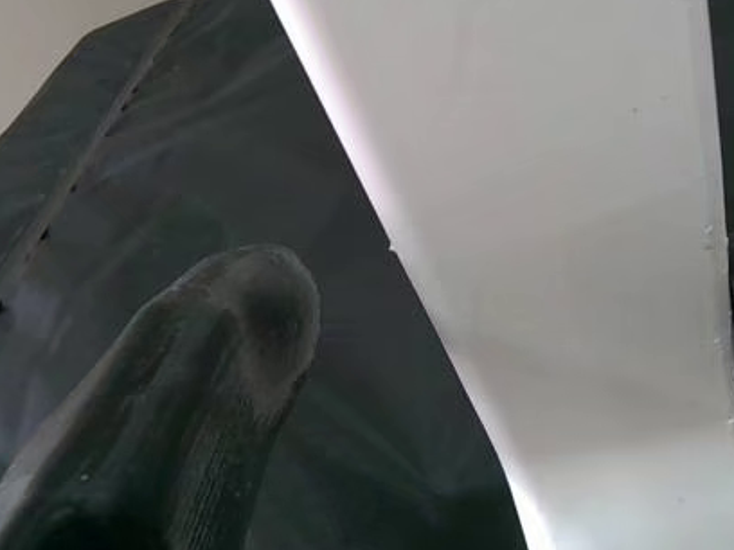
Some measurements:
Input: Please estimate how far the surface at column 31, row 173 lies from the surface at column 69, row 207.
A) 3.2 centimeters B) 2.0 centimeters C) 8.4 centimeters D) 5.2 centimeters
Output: C
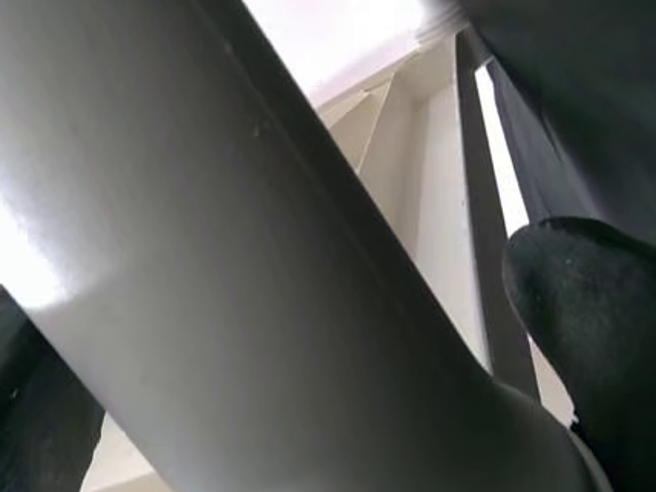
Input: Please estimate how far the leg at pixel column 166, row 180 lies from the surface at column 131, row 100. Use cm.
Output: 0.8 centimeters.
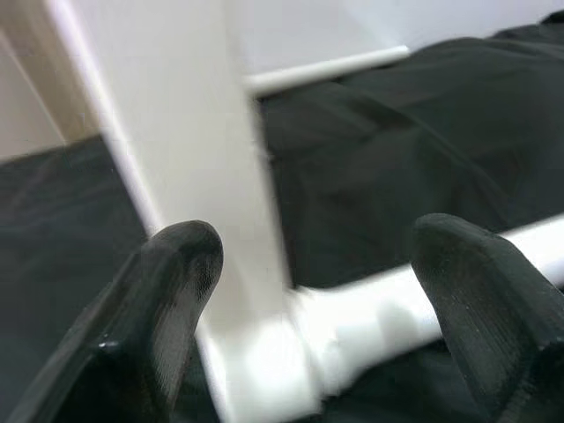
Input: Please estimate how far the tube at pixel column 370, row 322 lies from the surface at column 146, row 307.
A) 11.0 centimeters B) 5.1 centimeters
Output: A
